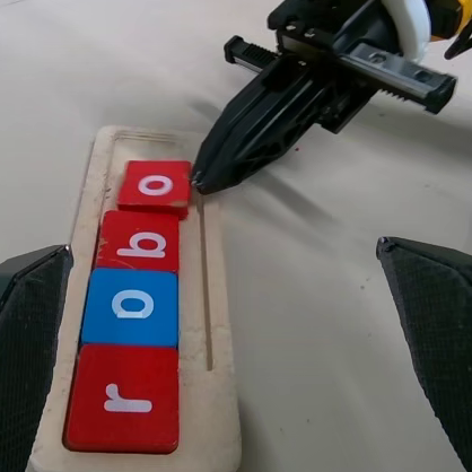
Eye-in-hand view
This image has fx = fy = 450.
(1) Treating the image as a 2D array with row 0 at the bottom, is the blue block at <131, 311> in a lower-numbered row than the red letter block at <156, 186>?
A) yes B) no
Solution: A
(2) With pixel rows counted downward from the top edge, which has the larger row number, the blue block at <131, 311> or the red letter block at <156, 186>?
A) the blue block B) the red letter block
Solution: A
